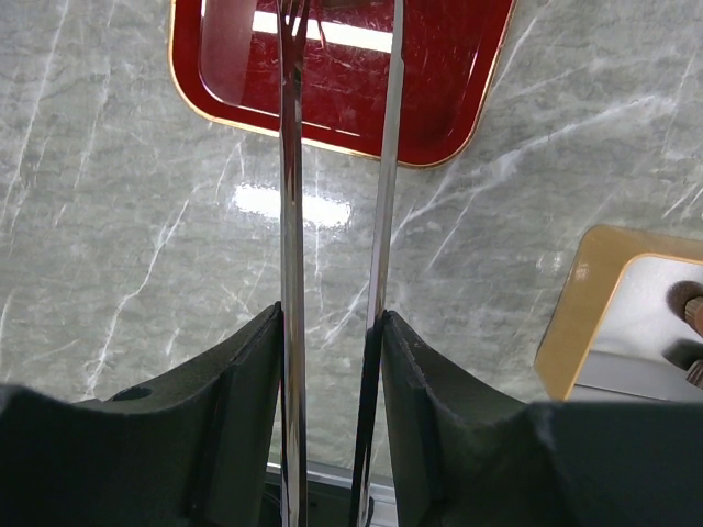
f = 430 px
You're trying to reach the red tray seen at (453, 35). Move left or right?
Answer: right
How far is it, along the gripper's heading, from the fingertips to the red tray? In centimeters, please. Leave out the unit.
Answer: 15.7
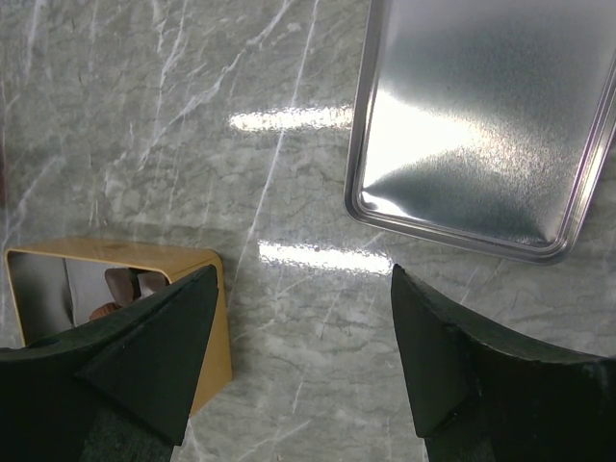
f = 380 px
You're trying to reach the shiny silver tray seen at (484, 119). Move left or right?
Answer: right
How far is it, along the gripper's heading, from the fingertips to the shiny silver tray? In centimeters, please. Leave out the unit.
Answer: 8.6
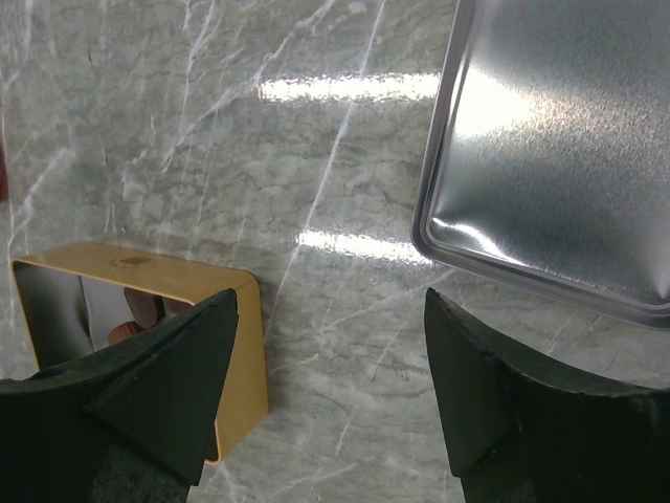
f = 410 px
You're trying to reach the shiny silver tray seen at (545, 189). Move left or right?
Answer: right
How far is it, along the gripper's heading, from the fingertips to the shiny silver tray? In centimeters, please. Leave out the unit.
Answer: 5.4
